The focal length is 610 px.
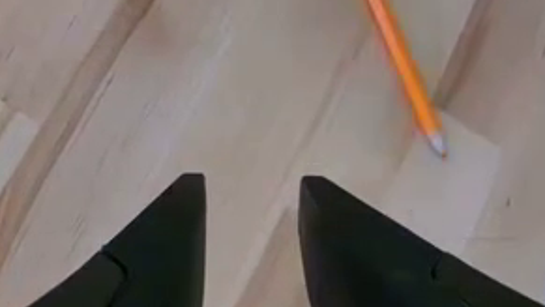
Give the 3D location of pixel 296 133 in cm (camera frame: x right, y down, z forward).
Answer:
(0.9, -0.8, 24.0)

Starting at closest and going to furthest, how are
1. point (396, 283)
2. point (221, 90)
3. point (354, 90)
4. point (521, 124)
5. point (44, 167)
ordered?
1. point (396, 283)
2. point (44, 167)
3. point (221, 90)
4. point (354, 90)
5. point (521, 124)

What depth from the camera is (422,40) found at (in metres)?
0.265

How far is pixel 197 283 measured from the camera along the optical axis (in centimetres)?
8.5

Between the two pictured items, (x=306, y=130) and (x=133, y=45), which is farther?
(x=306, y=130)

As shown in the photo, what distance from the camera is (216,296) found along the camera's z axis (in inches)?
8.89

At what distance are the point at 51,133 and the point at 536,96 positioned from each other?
0.215 metres

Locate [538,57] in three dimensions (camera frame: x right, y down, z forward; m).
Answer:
(0.122, -0.045, 0.290)

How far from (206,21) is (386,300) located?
0.171 meters

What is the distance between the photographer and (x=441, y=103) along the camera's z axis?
0.878 feet

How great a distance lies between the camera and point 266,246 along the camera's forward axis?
0.768ft

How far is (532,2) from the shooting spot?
290mm

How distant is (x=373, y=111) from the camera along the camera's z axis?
10.01 inches

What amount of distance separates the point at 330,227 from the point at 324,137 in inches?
6.17

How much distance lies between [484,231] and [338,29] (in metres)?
0.108

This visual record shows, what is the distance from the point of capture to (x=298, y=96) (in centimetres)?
24.1

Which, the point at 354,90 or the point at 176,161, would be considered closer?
the point at 176,161

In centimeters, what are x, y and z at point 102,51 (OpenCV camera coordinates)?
(-6.1, -3.6, 21.0)

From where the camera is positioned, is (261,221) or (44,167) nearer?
(44,167)

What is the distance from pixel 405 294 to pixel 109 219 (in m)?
0.159

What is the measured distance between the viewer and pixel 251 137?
232mm

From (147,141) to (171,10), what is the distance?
50 millimetres

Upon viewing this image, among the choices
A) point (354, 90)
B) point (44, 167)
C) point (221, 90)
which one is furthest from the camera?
point (354, 90)
